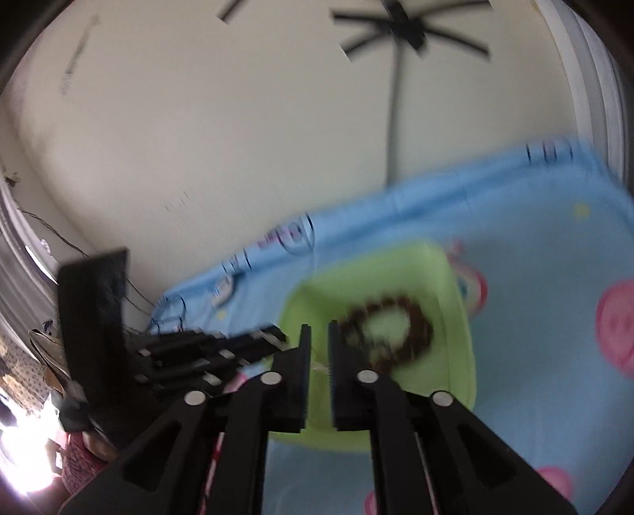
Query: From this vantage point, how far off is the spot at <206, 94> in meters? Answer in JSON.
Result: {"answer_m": 0.269}
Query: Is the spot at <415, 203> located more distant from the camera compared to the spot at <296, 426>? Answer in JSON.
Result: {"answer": true}
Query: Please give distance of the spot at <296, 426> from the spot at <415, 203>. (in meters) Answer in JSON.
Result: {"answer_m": 0.313}
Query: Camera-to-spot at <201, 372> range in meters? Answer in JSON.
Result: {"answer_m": 0.119}
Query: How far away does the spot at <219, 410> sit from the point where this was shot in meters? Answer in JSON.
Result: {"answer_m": 0.063}
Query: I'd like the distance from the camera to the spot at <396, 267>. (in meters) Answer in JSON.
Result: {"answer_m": 0.226}
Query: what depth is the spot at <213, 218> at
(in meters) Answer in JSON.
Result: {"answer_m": 0.450}
